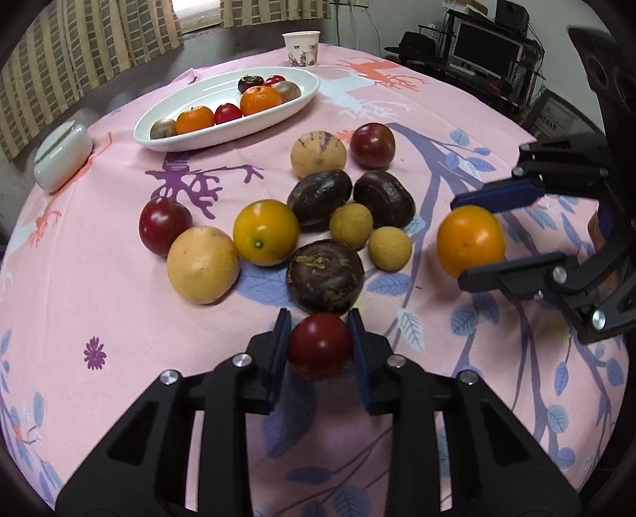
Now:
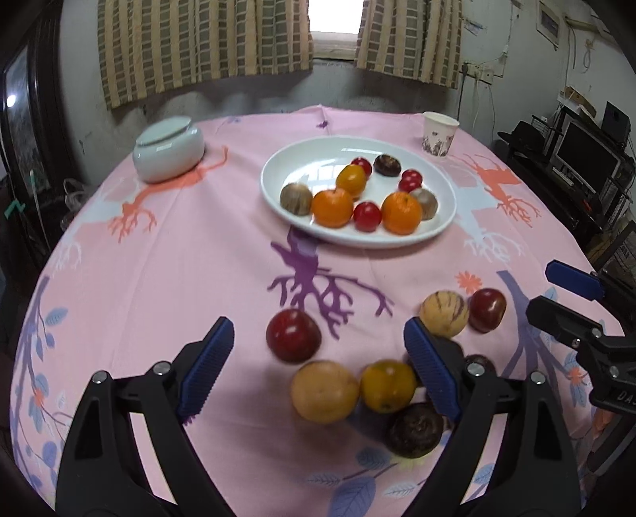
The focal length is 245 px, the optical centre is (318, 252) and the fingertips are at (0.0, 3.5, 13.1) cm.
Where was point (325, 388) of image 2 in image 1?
[189, 247]
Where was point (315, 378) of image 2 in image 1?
[179, 242]
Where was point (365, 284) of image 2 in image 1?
[234, 166]
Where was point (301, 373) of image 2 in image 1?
[170, 249]
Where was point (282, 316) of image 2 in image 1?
[147, 208]
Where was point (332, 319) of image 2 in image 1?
[204, 202]
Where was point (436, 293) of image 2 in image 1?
[297, 137]
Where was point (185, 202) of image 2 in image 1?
[80, 186]
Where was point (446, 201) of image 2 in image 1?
[308, 84]
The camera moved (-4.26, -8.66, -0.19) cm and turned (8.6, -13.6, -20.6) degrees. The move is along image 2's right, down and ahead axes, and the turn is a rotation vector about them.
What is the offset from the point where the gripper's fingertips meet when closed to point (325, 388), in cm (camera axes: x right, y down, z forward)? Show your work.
Same point in image 1: (189, 247)
Lens distortion: too large to triangulate
Depth by eye ~ 13.5 cm
Right of the camera ~ 0.4 cm
Down from the camera ~ 8.4 cm
From the fingertips = (right, down, depth) - fingertips = (0.4, 8.4, 13.5) - (0.0, 3.5, 13.1) = (0.4, 4.9, 0.4) cm
Would the fingertips close on that exact spot? no
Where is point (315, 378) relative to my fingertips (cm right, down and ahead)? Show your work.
Same point in image 1: (179, 242)
Lens distortion: too large to triangulate
Depth by eye ~ 14.0 cm
Right of the camera ~ -0.1 cm
Down from the camera ~ 7.9 cm
From the fingertips = (right, down, depth) - fingertips = (-0.1, 7.9, 14.0) - (0.0, 3.5, 13.1) = (-0.1, 4.4, 0.9) cm
Would the fingertips close on that exact spot? no
